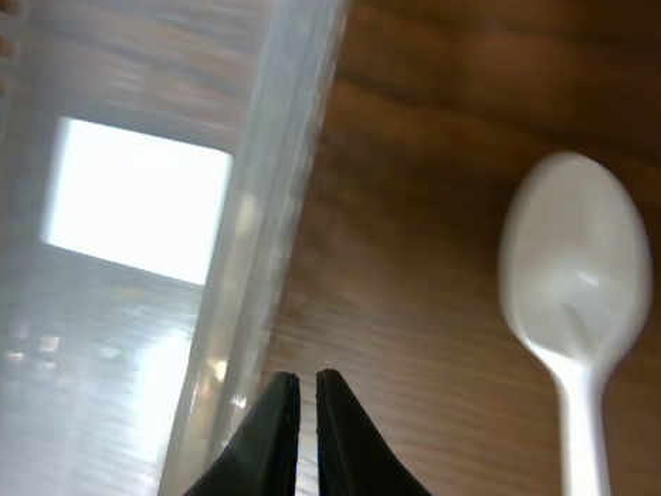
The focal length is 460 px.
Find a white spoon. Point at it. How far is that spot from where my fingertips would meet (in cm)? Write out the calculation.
Where the fingertips would meet: at (298, 408), depth ≈ 9.5 cm
White spoon: at (576, 254), depth ≈ 13.2 cm
Forward = object depth - fingertip depth = 13.2 - 9.5 = 3.7 cm
Right of the fingertips ≈ 8.0 cm
Down from the fingertips ≈ -3.0 cm
Total distance = sqrt(forward^2 + right^2 + down^2) = sqrt(3.7^2 + 8.0^2 + (-3.0)^2) = 9.3 cm
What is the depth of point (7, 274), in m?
0.170
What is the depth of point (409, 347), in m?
0.150
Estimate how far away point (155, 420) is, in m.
0.166
